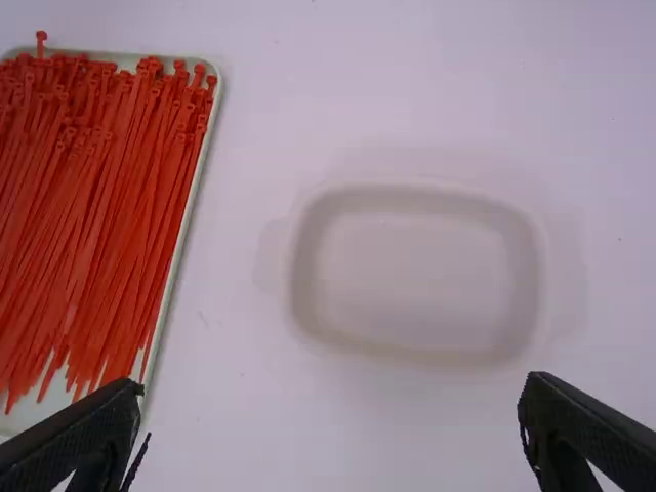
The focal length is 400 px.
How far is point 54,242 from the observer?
1.225 ft

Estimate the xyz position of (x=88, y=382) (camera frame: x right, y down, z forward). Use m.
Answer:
(-0.209, 0.115, 0.346)

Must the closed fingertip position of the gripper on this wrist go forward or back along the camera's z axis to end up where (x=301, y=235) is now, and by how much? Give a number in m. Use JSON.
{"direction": "forward", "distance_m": 0.223}

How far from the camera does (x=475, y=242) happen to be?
0.329 metres

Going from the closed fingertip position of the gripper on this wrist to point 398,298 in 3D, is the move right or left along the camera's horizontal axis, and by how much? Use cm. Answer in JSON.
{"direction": "right", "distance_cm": 5.5}

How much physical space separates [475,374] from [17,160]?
1.528 feet

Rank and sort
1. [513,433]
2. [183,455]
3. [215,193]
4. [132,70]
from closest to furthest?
[513,433]
[183,455]
[215,193]
[132,70]

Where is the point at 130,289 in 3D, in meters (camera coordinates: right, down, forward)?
(-0.176, 0.034, 0.355)

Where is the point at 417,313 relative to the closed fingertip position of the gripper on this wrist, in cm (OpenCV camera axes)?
(7.0, 1.5, 22.8)

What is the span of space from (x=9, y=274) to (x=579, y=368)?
0.499 meters

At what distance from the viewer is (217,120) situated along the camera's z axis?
15.36 inches

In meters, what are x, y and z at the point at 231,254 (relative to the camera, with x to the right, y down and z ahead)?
(-0.087, 0.003, 0.358)

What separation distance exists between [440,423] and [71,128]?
436 millimetres

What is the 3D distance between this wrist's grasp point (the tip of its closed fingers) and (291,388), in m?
0.246

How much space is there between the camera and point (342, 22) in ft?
1.307

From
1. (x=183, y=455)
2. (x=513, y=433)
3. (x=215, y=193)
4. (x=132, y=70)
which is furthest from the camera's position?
(x=132, y=70)

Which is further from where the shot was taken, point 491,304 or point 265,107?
point 265,107

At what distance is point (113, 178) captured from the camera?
377mm

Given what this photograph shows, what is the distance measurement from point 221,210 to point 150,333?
0.125m

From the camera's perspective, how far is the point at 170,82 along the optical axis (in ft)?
1.281

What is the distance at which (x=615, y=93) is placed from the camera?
0.345 meters

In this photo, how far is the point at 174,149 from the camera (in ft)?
1.228

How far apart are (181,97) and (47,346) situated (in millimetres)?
260

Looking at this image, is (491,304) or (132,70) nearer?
(491,304)

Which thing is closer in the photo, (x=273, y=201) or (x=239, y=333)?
(x=239, y=333)

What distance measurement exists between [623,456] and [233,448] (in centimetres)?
31.3

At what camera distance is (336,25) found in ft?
1.306
